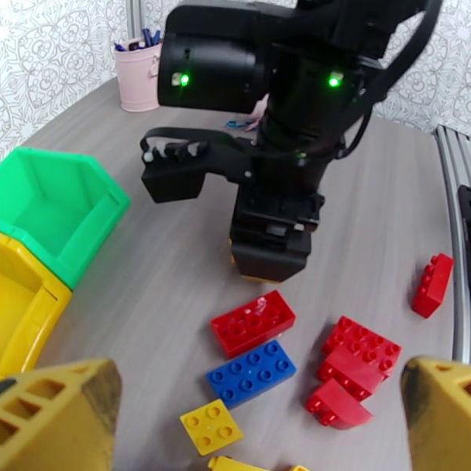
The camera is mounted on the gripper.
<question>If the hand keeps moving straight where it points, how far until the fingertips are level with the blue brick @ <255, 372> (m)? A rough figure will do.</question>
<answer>0.09 m</answer>
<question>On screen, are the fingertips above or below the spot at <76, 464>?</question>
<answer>above</answer>
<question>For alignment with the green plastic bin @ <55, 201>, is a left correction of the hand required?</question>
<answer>yes</answer>
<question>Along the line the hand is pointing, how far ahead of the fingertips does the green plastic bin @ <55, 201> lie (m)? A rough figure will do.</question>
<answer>0.27 m</answer>
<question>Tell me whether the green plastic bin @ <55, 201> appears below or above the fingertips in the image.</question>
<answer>above</answer>
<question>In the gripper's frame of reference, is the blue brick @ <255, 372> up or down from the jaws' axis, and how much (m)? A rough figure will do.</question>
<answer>0.12 m down</answer>
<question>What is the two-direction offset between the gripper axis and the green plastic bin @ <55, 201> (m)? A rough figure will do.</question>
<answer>0.25 m left and 0.05 m down</answer>
